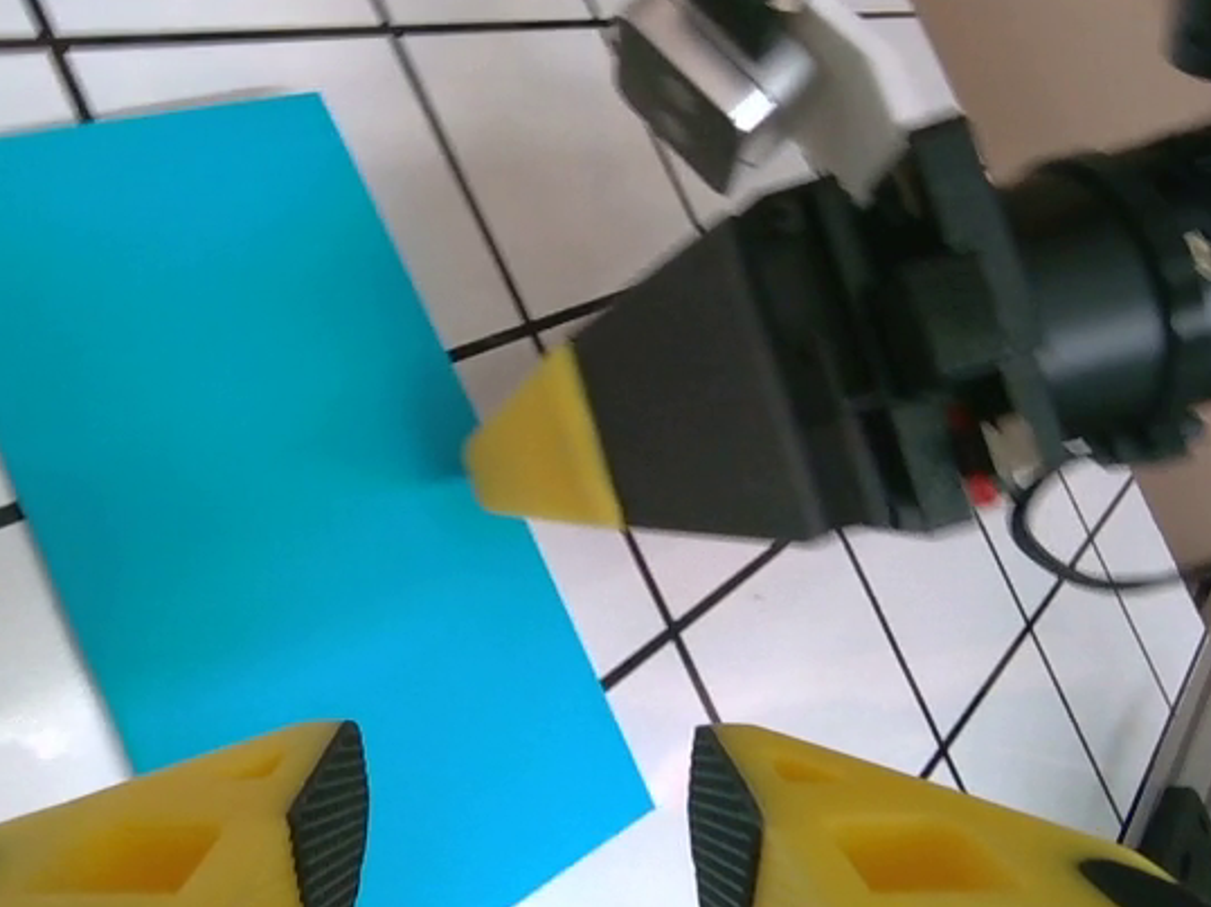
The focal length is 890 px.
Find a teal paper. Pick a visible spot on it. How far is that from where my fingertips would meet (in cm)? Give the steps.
Where the fingertips would meet: pixel (529, 763), depth ≈ 9.4 cm
Teal paper: pixel (228, 410), depth ≈ 20.5 cm
Forward = object depth - fingertip depth = 20.5 - 9.4 = 11.1 cm
Right of the fingertips ≈ -6.7 cm
Down from the fingertips ≈ -4.1 cm
Total distance = √(forward² + right² + down²) = √(11.1² + (-6.7)² + (-4.1)²) = 13.6 cm
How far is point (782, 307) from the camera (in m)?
0.16
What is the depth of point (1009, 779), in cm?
35.1
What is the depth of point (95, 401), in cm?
18.8
